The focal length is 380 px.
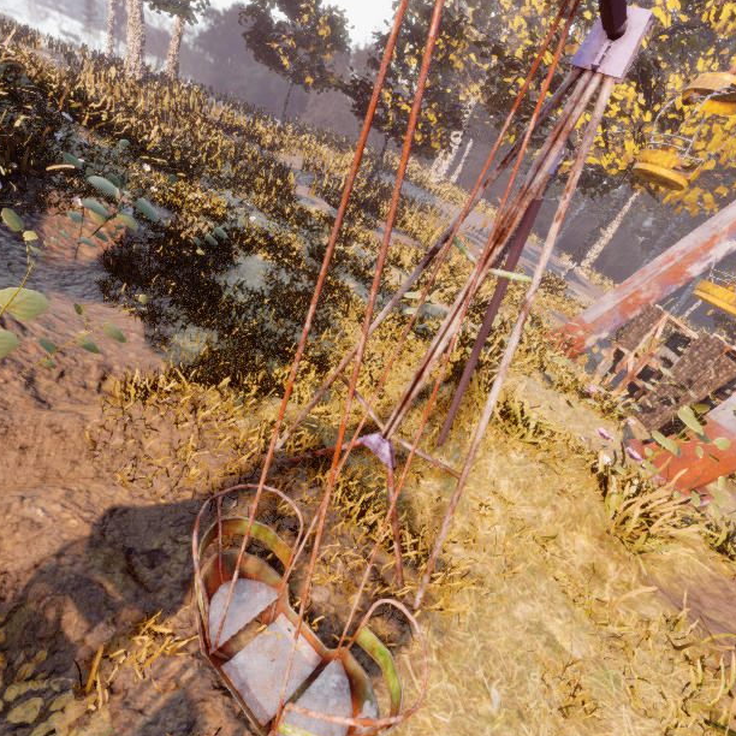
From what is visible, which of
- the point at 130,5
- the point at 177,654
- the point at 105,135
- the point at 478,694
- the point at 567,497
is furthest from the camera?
the point at 130,5

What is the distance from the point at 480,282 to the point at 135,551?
4.92 meters

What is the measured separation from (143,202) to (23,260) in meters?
2.72

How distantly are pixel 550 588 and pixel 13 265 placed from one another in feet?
38.9

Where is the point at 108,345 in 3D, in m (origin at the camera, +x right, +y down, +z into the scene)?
(-5.10, -0.45, 7.65)

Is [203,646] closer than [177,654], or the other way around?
[203,646]

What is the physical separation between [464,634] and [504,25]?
67.3m

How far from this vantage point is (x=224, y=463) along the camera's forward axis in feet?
17.7

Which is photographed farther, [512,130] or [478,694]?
[512,130]

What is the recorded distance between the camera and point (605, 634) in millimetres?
5901

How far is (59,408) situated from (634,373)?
749 inches

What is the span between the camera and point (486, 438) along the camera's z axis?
8150mm

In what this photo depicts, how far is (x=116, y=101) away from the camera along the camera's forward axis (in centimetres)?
2124

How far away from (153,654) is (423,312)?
41.8 feet

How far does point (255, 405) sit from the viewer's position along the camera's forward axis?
693 cm

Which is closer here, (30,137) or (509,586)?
(509,586)

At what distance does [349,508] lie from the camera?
6.09 metres

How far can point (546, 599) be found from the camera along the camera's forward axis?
6.04 m

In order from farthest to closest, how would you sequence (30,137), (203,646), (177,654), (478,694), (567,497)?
(30,137) > (567,497) > (478,694) > (177,654) > (203,646)

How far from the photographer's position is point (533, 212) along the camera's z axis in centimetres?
378

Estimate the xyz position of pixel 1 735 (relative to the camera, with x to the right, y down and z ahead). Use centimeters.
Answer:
(-301, 301, 325)

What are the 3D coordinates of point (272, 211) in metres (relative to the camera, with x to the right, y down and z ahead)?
(-4.31, -7.12, 17.35)

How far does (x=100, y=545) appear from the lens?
4.30m
